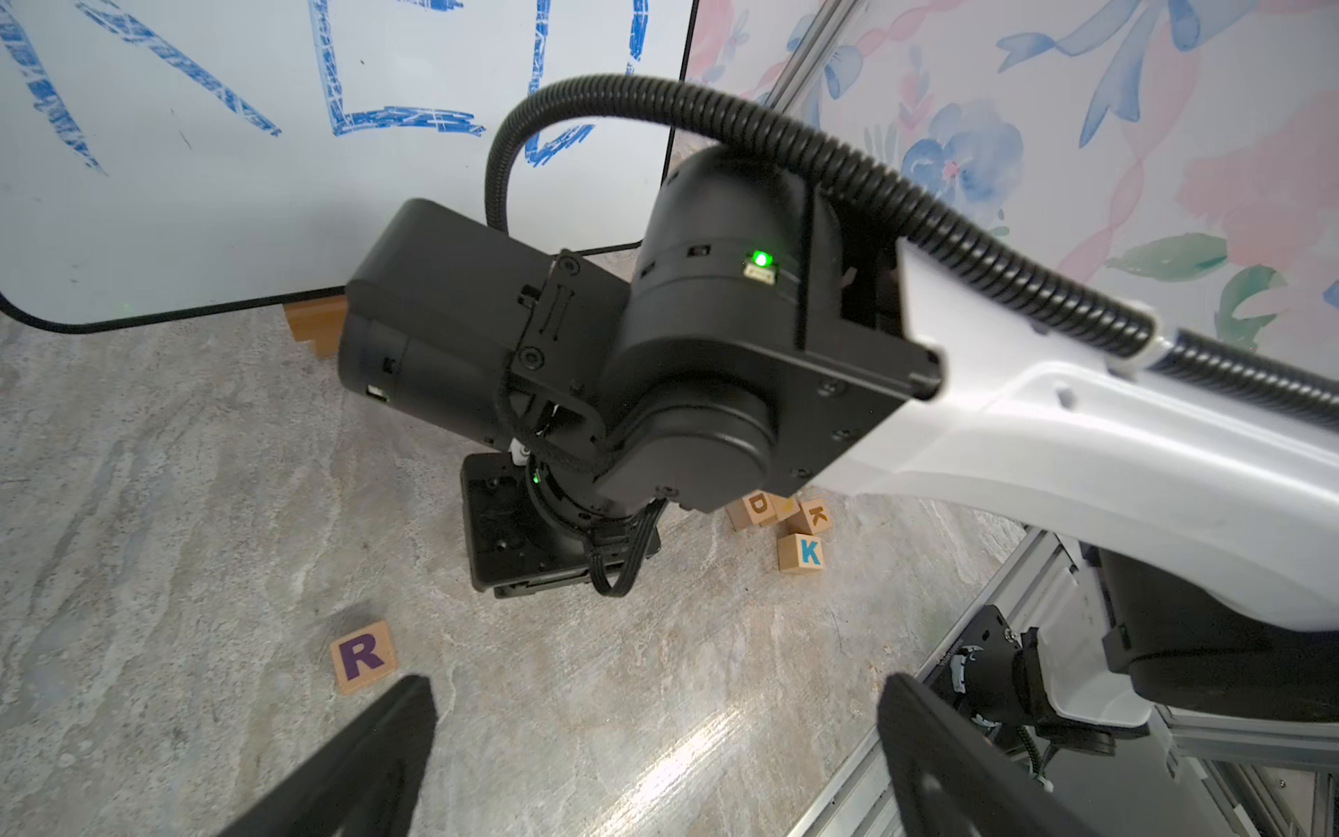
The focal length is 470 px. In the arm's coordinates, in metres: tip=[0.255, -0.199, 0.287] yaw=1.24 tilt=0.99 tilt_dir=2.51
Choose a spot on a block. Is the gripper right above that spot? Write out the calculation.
Block: at (360, 652)
Spot straight below the gripper: (496, 678)
Gap right in the image ≈ -0.082 m
Gap up in the image ≈ 0.014 m
Image right, in the arm's axes = (cos(yaw), sin(yaw)) = (cos(1.24), sin(1.24)) = (0.325, 0.946)
Image up, in the arm's axes = (-sin(yaw), cos(yaw)) = (-0.946, 0.325)
Move = gap right · image right + gap up · image up = -0.082 · (0.325, 0.946) + 0.014 · (-0.946, 0.325) = (-0.040, -0.073) m
New position = tip + move = (0.255, -0.199) + (-0.040, -0.073) = (0.215, -0.272) m
Length of the move = √((-0.040)² + (-0.073)²) = 0.083 m
Lined up (within 0.02 m)? 0.083 ≥ 0.02, so no
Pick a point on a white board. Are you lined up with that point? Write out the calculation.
White board: at (220, 141)
Spot straight below the gripper: (496, 678)
Gap right in the image ≈ -0.187 m
Gap up in the image ≈ 0.238 m
Image right, in the arm's axes = (cos(yaw), sin(yaw)) = (cos(1.24), sin(1.24)) = (0.325, 0.946)
Image up, in the arm's axes = (-sin(yaw), cos(yaw)) = (-0.946, 0.325)
Move = gap right · image right + gap up · image up = -0.187 · (0.325, 0.946) + 0.238 · (-0.946, 0.325) = (-0.286, -0.100) m
New position = tip + move = (0.255, -0.199) + (-0.286, -0.100) = (-0.031, -0.299) m
Length of the move = √((-0.286)² + (-0.100)²) = 0.303 m
Lined up (within 0.02 m)? 0.303 ≥ 0.02, so no
